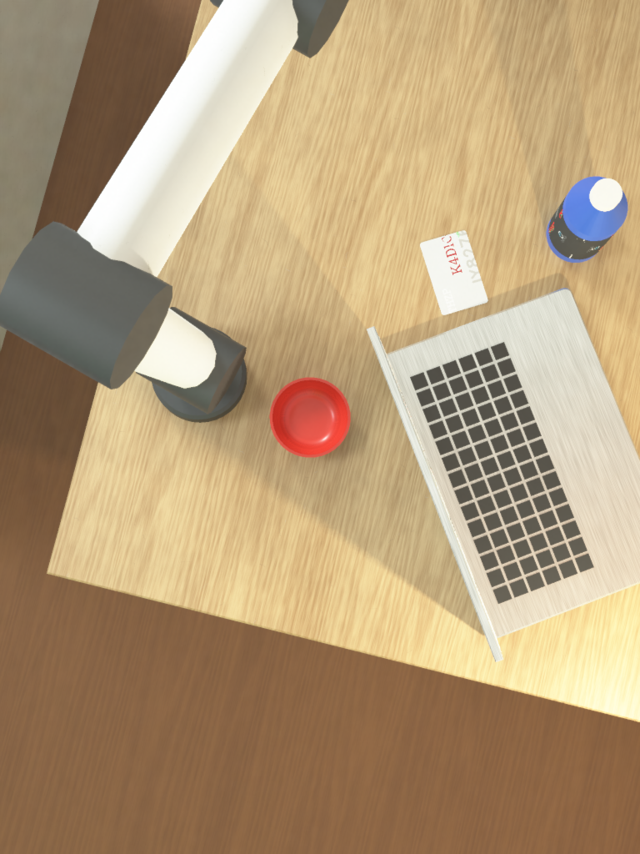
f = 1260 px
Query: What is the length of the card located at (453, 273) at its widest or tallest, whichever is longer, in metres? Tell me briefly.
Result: It's about 0.09 m long.
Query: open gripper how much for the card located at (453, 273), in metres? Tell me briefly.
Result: Looks like 0.05 m.
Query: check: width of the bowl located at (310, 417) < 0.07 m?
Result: no
